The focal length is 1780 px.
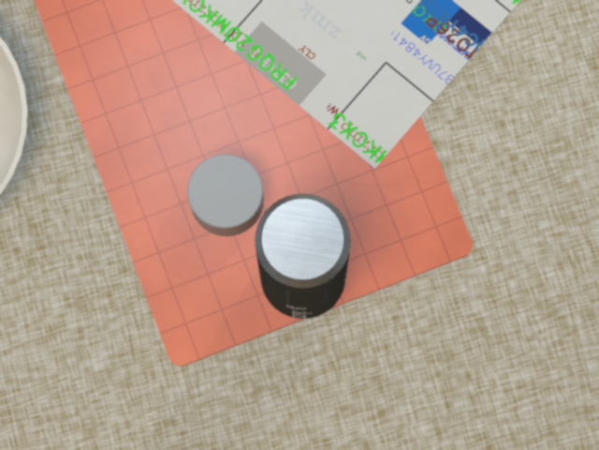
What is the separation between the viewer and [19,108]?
43.13 inches

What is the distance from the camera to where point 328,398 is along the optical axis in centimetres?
110.0

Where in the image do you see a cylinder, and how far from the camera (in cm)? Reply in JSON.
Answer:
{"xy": [226, 195], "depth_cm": 109.2}

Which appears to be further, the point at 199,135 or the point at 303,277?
the point at 199,135

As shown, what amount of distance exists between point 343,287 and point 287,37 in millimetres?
173

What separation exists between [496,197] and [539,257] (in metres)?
0.05

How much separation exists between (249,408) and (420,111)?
8.53 inches

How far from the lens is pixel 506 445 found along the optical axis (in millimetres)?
1095

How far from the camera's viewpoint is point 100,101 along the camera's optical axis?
3.719ft

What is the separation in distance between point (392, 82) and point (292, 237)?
19.3 cm

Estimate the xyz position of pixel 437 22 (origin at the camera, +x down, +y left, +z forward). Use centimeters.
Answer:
(-13.0, -8.9, 114.2)

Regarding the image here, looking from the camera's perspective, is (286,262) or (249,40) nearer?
(286,262)

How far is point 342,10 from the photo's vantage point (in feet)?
3.75

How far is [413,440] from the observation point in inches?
43.13

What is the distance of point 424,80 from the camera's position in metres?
1.14

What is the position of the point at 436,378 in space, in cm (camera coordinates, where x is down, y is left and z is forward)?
(9.5, -8.5, 110.2)

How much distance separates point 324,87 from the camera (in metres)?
1.13

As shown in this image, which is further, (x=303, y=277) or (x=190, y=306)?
(x=190, y=306)
